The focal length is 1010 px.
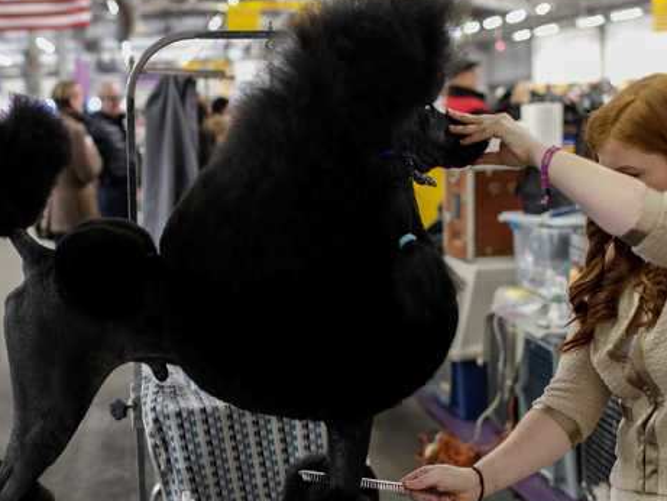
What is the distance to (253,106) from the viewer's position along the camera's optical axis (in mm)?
1177

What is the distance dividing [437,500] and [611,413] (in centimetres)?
190

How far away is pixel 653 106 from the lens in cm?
136

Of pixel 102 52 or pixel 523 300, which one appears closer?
pixel 523 300

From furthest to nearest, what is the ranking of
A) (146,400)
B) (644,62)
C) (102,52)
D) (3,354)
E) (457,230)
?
(102,52) > (644,62) > (3,354) > (457,230) > (146,400)

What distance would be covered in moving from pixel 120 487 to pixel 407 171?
3.39 m

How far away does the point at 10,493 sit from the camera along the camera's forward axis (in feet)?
4.69

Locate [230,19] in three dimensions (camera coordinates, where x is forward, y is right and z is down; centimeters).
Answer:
(785, -80, -179)

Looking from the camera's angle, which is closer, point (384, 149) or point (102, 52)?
point (384, 149)

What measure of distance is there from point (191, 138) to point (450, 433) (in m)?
1.90

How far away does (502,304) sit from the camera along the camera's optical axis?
438 cm

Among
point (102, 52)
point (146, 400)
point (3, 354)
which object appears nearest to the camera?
point (146, 400)

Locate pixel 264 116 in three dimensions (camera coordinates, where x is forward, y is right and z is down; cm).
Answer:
(116, -8, -15)

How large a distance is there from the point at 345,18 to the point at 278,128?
0.14m

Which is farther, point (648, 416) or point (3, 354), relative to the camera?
point (3, 354)

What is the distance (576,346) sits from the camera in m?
1.57

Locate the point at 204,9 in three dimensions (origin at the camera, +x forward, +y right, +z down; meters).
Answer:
(18.67, -2.37, -4.43)

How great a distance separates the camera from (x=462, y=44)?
1216 millimetres

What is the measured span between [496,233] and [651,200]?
3.81m

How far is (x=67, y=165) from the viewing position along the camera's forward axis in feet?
4.74

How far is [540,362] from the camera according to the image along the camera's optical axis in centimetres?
397

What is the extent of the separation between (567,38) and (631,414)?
18.2m

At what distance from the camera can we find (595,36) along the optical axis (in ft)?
59.7
